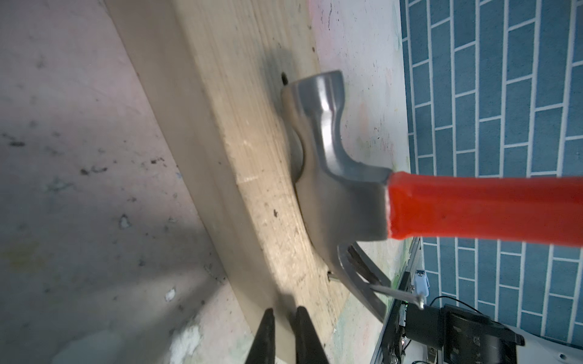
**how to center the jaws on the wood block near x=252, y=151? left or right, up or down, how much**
Left 1.2 cm, up 6.8 cm.

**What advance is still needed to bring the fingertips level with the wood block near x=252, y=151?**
1.1 cm.

